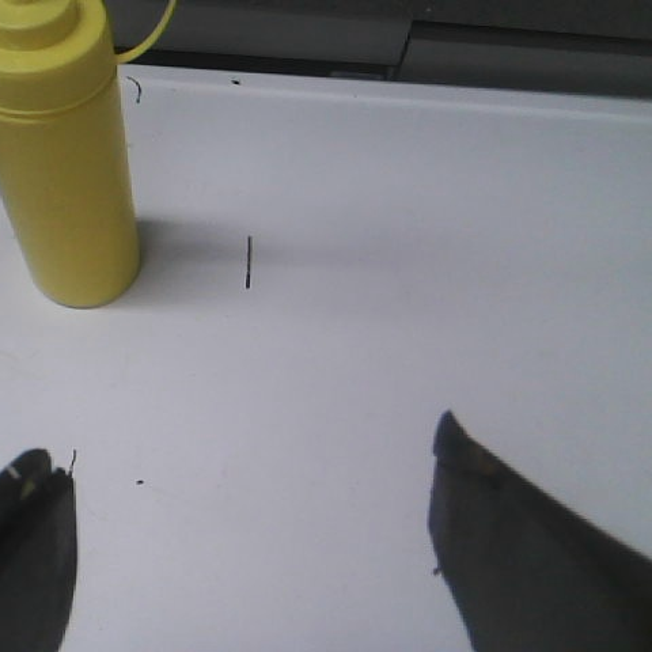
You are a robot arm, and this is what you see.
wrist image vertical delta from the tool axis to the seasoning @ 49,150 - 3.7 cm up.
depth of the seasoning @ 49,150 - 26.2 cm.
the seasoning @ 49,150 horizontal side vs hand - Left.
